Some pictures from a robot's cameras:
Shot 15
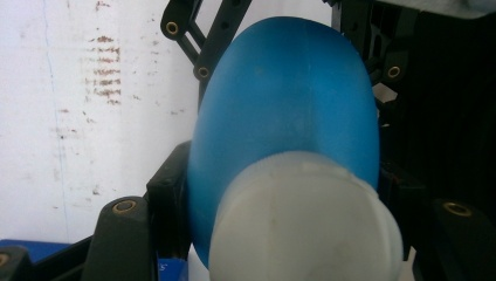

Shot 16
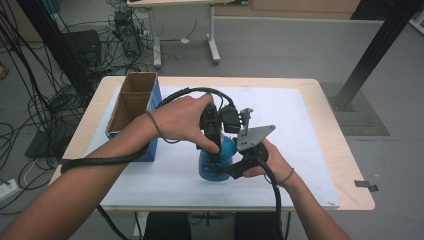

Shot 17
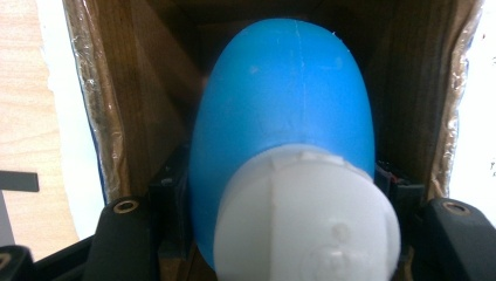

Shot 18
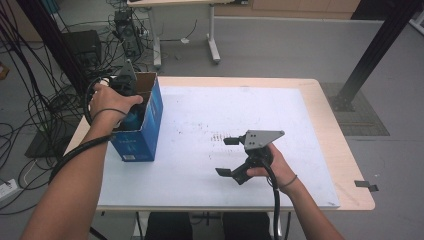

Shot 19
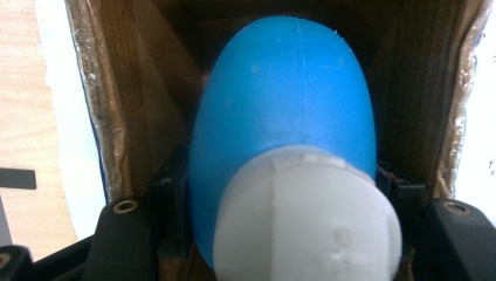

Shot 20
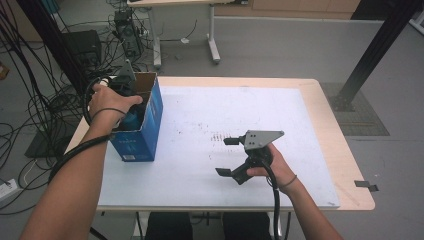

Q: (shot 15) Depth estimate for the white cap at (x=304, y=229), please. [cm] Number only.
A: 5.4
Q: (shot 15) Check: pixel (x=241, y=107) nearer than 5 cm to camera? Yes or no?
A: No.
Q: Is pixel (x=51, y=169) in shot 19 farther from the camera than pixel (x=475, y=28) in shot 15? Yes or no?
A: No.
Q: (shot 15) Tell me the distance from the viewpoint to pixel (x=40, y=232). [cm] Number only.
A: 32.7
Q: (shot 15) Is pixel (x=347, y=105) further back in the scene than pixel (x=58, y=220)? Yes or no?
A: No.
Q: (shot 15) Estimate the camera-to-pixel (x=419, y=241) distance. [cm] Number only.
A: 7.2
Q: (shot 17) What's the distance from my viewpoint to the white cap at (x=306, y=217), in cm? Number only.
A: 5.1
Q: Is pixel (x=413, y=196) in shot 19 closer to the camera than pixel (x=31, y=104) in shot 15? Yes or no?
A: Yes.
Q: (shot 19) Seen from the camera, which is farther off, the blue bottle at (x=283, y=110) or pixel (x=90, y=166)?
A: pixel (x=90, y=166)
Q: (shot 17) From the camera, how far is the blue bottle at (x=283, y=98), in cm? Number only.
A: 6.7
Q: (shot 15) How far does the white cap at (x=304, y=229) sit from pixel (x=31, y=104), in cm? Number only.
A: 35.0
